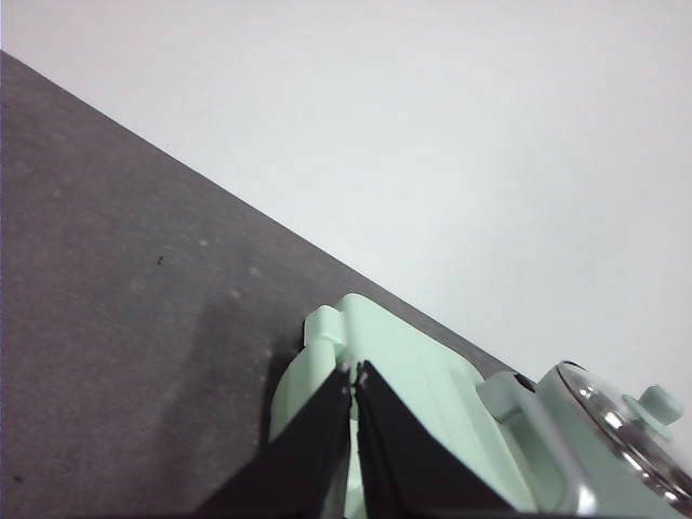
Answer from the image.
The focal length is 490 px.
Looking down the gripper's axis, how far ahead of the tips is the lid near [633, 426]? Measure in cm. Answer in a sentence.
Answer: The axial distance from the jaws to the lid near [633, 426] is 23.1 centimeters.
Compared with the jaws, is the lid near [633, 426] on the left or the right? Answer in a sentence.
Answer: Aligning the TCP with the lid near [633, 426] requires a shift to the right.
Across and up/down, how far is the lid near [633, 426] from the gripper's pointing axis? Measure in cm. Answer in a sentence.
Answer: The sideways and vertical offset from the gripper's axis to the lid near [633, 426] is 23.1 centimeters to the right and 20.3 centimeters down.
